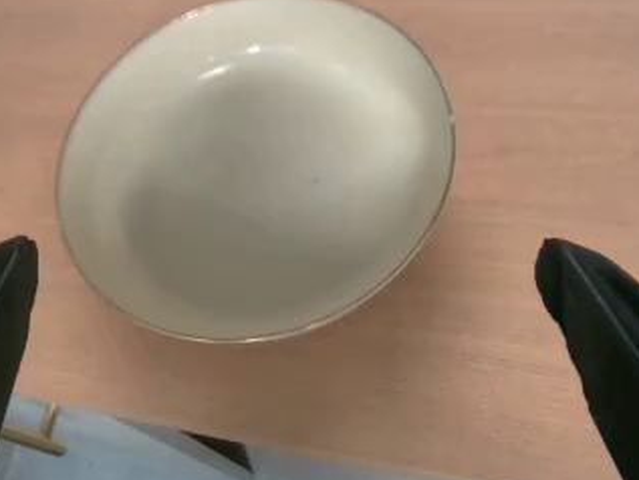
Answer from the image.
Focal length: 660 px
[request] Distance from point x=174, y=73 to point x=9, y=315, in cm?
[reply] about 20.1 cm
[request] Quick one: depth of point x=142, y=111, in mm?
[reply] about 281 mm
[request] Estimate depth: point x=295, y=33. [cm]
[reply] about 27.9 cm
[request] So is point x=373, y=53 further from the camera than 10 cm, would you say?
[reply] yes
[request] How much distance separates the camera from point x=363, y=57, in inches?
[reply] about 10.6 in
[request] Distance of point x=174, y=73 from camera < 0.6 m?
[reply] yes
